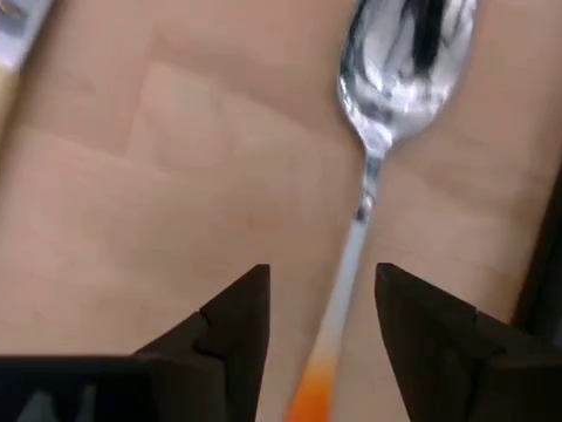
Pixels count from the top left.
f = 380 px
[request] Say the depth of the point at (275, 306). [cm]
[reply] Around 13.3 centimeters.
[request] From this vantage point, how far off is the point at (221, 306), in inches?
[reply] Approximately 3.0 inches.
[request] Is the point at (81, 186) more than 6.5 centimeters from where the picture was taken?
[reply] yes
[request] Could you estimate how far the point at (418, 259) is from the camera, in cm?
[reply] The point at (418, 259) sits about 13.6 centimeters away.
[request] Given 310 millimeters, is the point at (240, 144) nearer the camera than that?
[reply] yes
